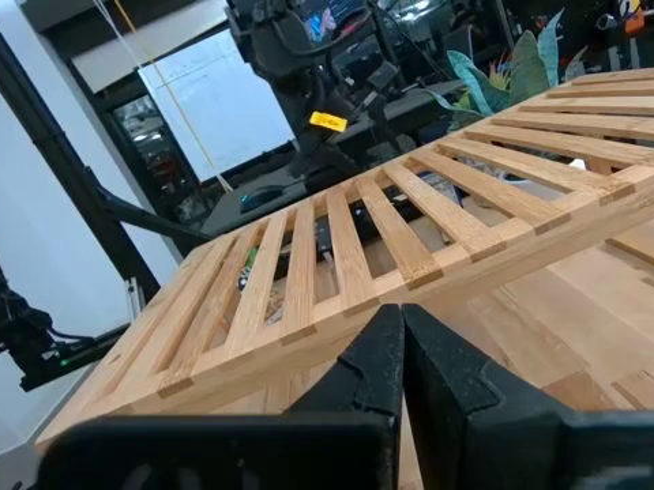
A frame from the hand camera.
Prompt: Give me the depth of point 75,123. [millimetres]
Response: 2738 mm

Prompt: what depth is point 53,196 at
[millimetres]
Response: 2456 mm

Prompt: Looking at this photo, what's the depth of point 534,72? [millimetres]
Response: 503 mm

Prompt: How far into the scene is point 279,370, counting from the camera? [millimetres]
Response: 177 mm

